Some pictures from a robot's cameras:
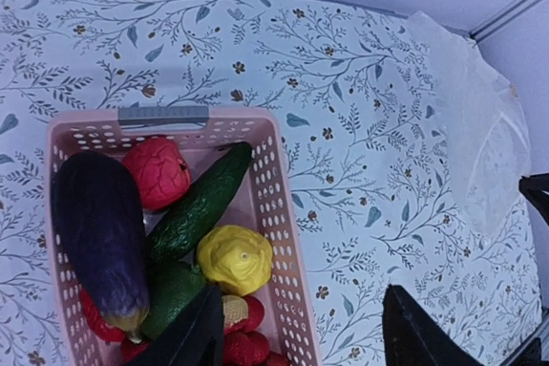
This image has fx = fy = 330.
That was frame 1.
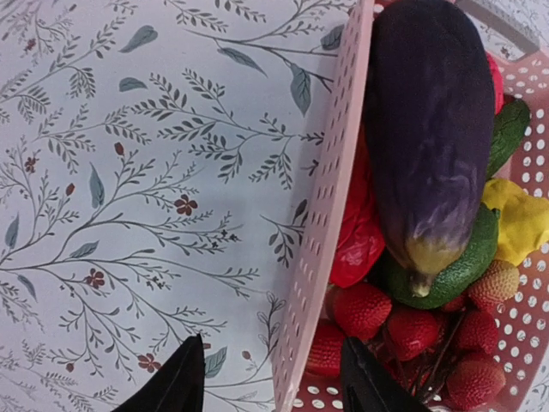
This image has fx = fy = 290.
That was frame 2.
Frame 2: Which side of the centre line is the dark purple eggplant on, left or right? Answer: right
